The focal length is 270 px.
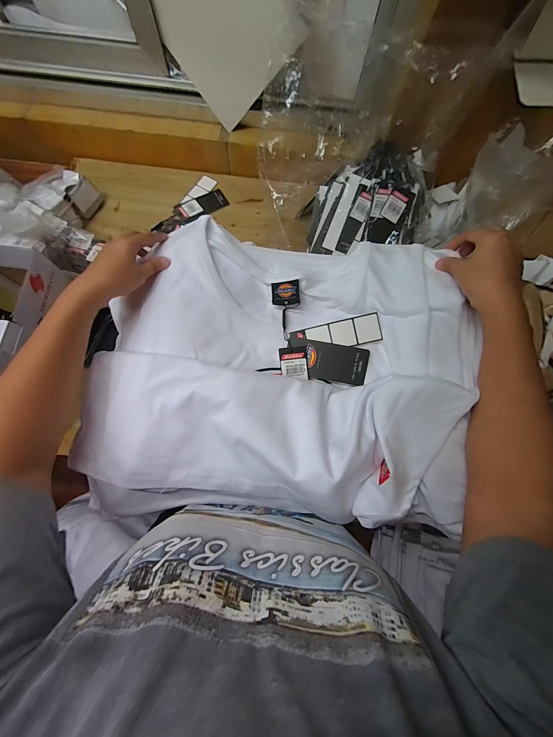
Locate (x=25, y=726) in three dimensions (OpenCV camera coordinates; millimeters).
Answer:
(-121, 173, 131)

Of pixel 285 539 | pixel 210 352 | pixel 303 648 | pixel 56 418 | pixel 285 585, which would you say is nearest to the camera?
pixel 303 648

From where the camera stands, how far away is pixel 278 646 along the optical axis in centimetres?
17.2

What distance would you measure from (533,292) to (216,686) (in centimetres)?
57.3

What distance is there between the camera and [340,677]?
163mm

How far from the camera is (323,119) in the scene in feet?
1.444

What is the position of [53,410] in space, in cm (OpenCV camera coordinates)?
(-22.3, 4.2, 27.2)

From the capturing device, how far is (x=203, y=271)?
36.0 centimetres

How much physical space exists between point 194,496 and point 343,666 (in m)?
0.249

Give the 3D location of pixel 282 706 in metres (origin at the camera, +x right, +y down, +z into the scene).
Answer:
(0.003, 0.177, 0.143)

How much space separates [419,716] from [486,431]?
0.219 m

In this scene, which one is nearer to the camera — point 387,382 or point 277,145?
point 387,382

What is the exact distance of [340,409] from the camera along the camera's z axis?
0.343 metres

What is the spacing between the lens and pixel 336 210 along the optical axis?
48.8 cm

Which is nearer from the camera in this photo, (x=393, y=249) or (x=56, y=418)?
(x=56, y=418)

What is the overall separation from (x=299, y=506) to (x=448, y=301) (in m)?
0.313

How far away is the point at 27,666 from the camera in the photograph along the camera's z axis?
0.148 metres

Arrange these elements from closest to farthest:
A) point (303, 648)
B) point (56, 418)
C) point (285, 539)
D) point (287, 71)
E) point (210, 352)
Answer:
1. point (303, 648)
2. point (285, 539)
3. point (56, 418)
4. point (210, 352)
5. point (287, 71)

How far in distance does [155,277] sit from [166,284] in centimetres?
2.0

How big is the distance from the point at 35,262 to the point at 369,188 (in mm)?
526

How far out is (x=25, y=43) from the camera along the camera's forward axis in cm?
48.2

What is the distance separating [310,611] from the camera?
19.7 centimetres

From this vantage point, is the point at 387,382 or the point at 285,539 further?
the point at 387,382
